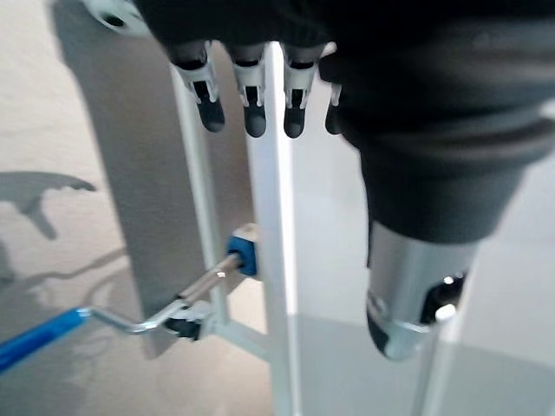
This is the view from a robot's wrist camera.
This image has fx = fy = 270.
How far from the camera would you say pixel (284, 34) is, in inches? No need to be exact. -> 3 inches
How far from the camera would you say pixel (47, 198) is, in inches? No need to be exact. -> 17 inches
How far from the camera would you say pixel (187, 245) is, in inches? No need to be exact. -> 25 inches
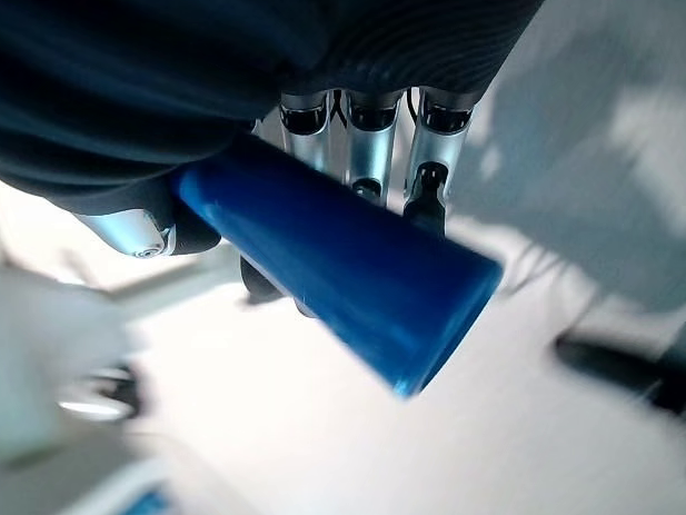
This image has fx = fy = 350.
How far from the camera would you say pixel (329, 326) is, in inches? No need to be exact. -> 3 inches
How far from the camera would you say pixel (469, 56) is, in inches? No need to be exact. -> 3 inches
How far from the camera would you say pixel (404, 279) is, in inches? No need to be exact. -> 3 inches
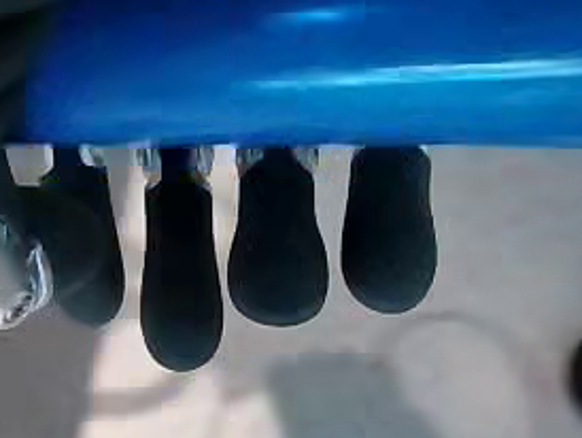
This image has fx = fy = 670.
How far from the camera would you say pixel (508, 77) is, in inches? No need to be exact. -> 3 inches
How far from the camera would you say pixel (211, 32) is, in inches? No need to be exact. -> 3 inches
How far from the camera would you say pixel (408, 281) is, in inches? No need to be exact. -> 5 inches
